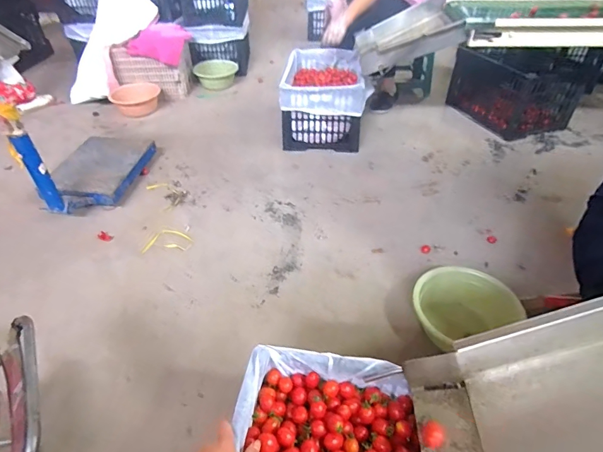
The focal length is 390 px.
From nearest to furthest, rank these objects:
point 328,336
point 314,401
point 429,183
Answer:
point 314,401
point 328,336
point 429,183

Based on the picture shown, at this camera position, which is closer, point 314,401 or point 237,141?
point 314,401

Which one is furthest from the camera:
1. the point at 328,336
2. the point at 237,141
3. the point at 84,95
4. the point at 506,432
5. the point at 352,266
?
the point at 84,95

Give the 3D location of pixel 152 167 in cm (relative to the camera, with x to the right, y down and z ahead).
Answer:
(-62.7, -24.5, 161.1)

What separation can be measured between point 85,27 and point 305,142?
1.587 m

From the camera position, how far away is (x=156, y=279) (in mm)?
1166

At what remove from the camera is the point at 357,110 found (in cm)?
158.5

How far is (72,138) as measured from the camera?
1.822m

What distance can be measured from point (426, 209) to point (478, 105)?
79.7 centimetres

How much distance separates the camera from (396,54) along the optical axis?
1.471 metres

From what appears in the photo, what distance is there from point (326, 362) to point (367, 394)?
3.72 inches

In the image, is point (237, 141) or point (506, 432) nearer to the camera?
point (506, 432)

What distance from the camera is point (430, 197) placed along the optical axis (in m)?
1.431

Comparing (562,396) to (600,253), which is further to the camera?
(600,253)

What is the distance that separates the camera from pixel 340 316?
42.56 inches

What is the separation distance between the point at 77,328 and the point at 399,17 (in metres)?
1.711

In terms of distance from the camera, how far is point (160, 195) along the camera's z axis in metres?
1.481

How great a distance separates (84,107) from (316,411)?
2.024m

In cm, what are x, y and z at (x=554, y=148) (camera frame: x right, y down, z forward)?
(106.0, -32.3, 167.0)

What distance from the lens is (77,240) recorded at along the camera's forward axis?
131.0 centimetres

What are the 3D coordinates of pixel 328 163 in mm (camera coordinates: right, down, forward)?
(114, -263, 1653)

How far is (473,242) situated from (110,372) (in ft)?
3.664

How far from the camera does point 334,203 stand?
142.7 centimetres
